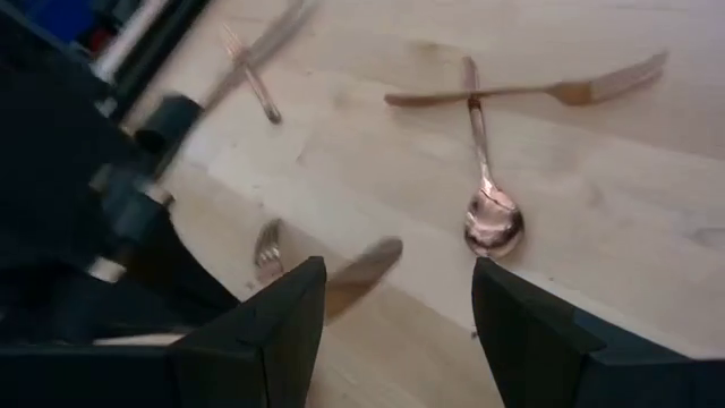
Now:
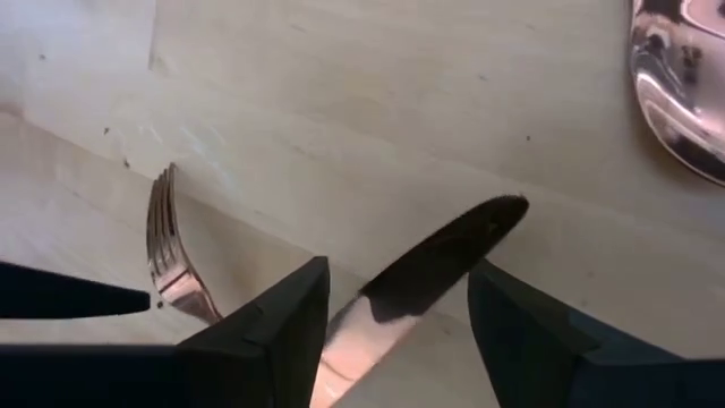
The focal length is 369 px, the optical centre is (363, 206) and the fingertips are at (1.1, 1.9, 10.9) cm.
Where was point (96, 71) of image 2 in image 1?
[263, 159]
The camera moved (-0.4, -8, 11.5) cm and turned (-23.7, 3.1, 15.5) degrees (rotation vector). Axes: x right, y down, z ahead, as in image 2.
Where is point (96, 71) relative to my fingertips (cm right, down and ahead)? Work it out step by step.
In image 1: (263, 159)
Lens distortion: small
Corrected for the turn = (263, 159) rotated by (23.7, -3.1, -15.5) degrees = (192, 23)
Parallax in x = 192 - 96 = 96 px
Pixels from centre = 192 - 363 = -171 px
Depth = (focal length × move right - pixels from centre × move ahead) / parallax = (369 × (-0.4) - (-171) × 11.5) / 96 = (-147.6 - (-1966.5)) / 96 = 1818.9 / 96 = 18.9 cm
Right of the camera ≈ -13.8 cm
Down from the camera ≈ -7.0 cm
Offset = (right, down, depth) - fingertips = (-13.8, -7.0, 18.9) - (1.1, 1.9, 10.9) = (-14.9, -8.9, 8.0) cm
Between the fingers? no
